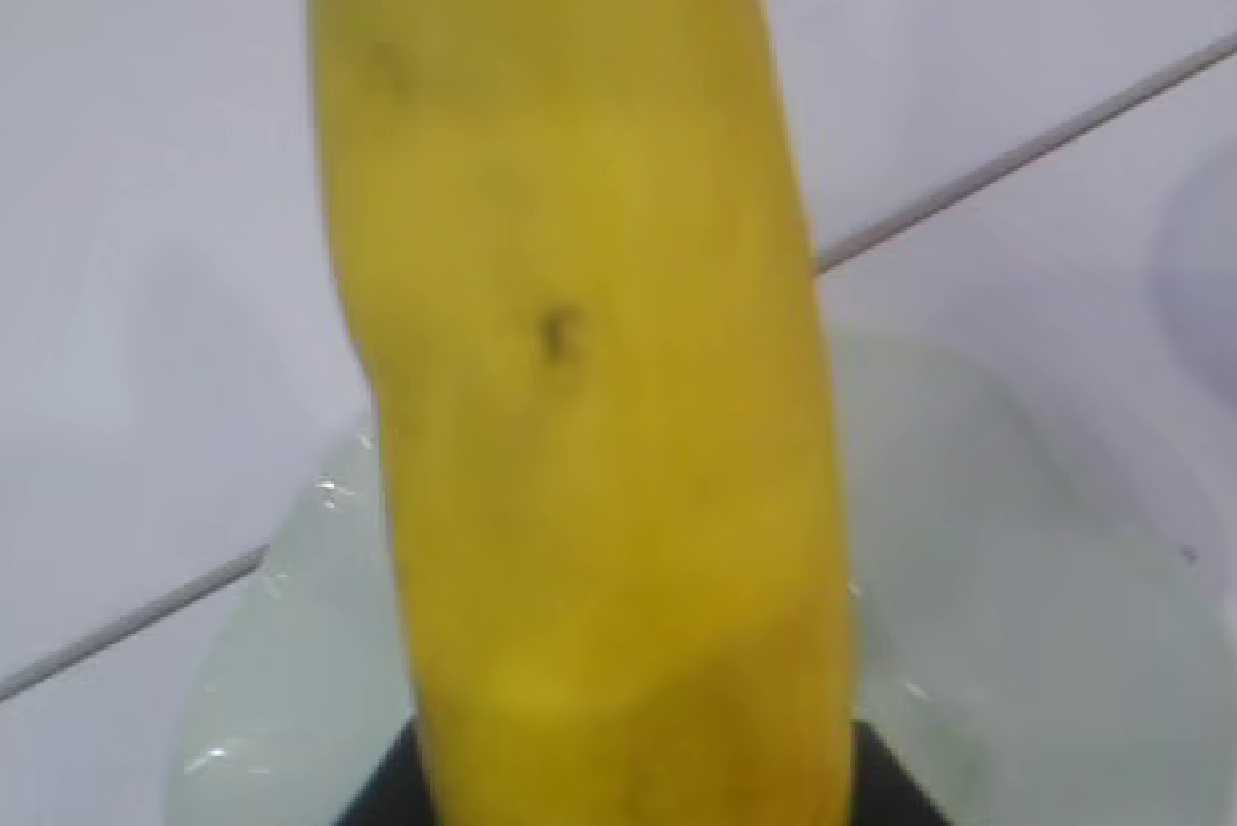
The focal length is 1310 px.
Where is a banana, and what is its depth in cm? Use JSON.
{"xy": [567, 231], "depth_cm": 7.4}
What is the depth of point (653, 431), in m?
0.077
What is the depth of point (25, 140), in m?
0.424
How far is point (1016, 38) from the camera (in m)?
0.364
